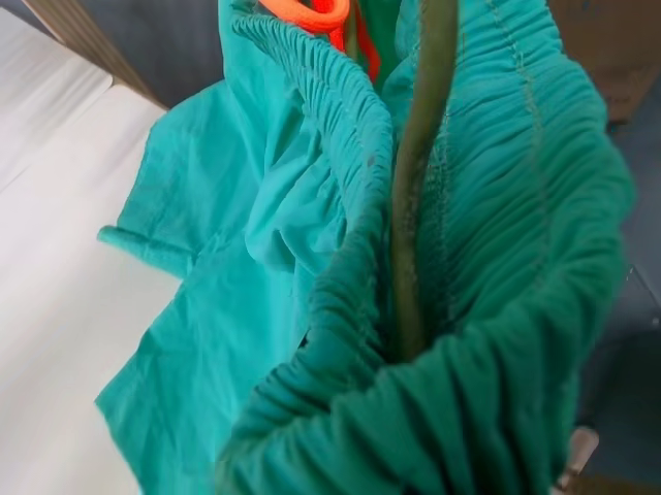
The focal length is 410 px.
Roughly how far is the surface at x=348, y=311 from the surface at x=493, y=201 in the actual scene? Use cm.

Somewhere around 4.1 centimetres.

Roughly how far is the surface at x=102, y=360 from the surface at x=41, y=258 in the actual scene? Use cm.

Somewhere around 11.8 centimetres.

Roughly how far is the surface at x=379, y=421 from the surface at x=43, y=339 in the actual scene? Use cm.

Somewhere around 31.8 centimetres.

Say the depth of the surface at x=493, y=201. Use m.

0.087 metres.

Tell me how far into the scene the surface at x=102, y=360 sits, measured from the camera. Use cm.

Roughly 27.4 centimetres from the viewpoint.

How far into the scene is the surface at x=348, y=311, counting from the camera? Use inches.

It's about 2.9 inches away.

